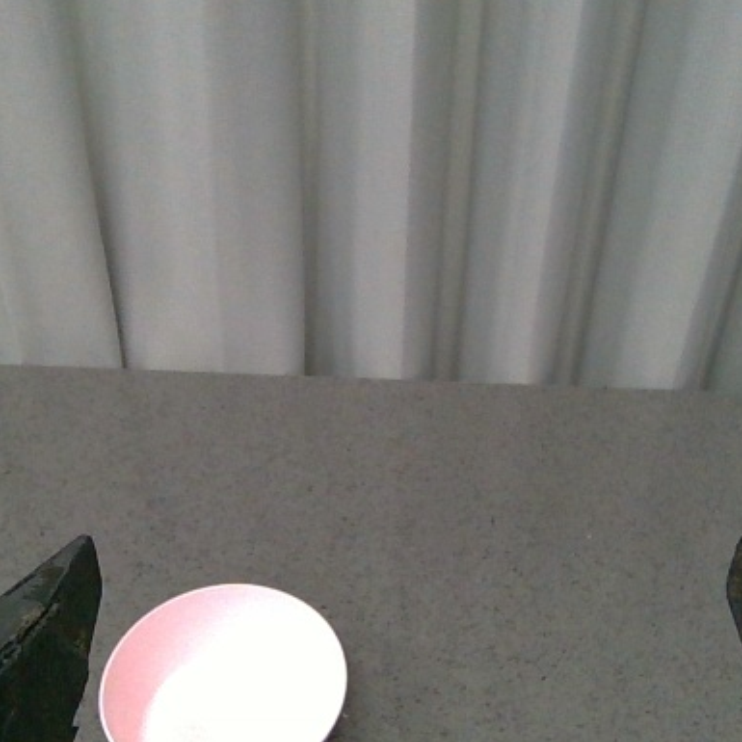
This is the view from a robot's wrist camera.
Operator: What left/right and up/down correction puts the bowl seen at (224, 698) dead ahead of the jaws? Report lengths in cm.
Robot: You'd go 7 cm left and 29 cm down.
Operator: Ignoring left-right and up-down, how far ahead of the fingers along the tool axis is the bowl seen at (224, 698)? Report lengths in cm.
Robot: 20 cm.
